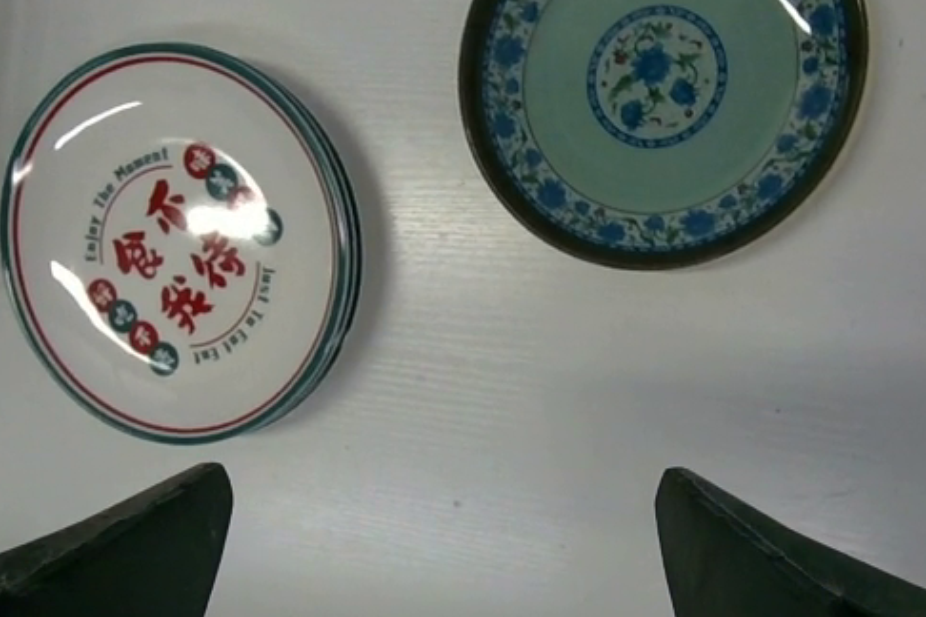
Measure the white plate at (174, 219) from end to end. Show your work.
True span ≈ 17.7 cm
Edges: (112, 54), (237, 430)
Apparent span = sqrt((237 - 112)^2 + (430 - 54)^2) = 396 px
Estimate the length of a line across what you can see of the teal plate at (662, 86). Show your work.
True span ≈ 15.1 cm
Edges: (462, 101), (860, 101)
Apparent span = 860 - 462 = 398 px
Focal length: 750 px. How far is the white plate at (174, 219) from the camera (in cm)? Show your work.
Distance from the camera = focal length * true span / apparent span = 750 * 17.7 / 396 = 33.5 cm
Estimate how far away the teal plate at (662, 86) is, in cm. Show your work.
Distance from the camera = focal length * true span / apparent span = 750 * 15.1 / 398 = 28.5 cm
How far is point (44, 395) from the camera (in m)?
0.403
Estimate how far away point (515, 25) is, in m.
0.299
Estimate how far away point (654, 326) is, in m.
0.320
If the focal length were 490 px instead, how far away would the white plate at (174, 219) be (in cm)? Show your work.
Distance from the camera = focal length * true span / apparent span = 490 * 17.7 / 396 = 21.9 cm
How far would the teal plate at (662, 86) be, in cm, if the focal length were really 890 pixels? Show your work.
Distance from the camera = focal length * true span / apparent span = 890 * 15.1 / 398 = 33.8 cm
